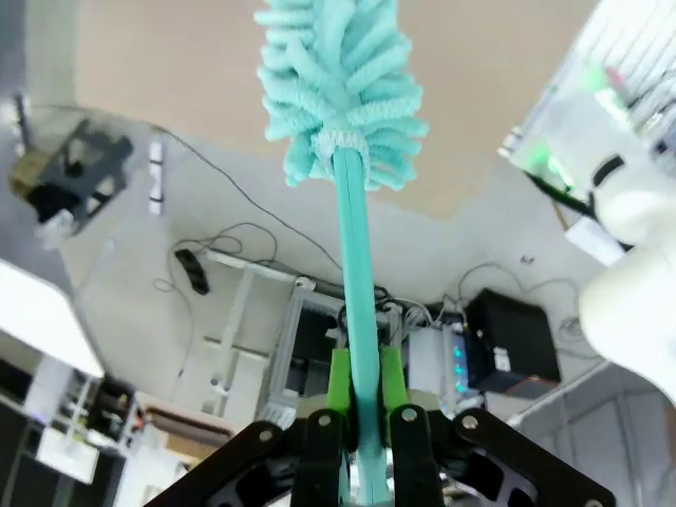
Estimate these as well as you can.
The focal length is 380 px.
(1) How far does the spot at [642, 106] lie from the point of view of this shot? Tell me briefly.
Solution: Somewhere near 0.45 m.
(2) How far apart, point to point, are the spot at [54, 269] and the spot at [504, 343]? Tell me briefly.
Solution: Estimated: 3.02 m.
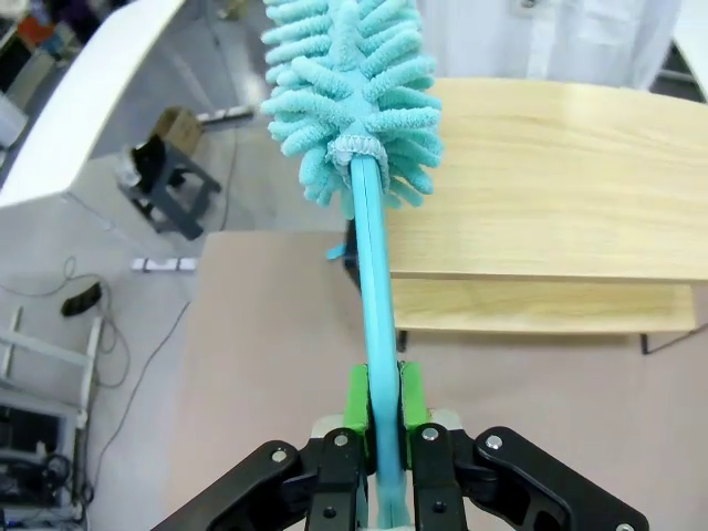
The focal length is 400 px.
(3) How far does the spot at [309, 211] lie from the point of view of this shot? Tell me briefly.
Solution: Somewhere near 1.84 m.
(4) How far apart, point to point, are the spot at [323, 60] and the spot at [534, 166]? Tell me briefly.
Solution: Estimated: 0.23 m.
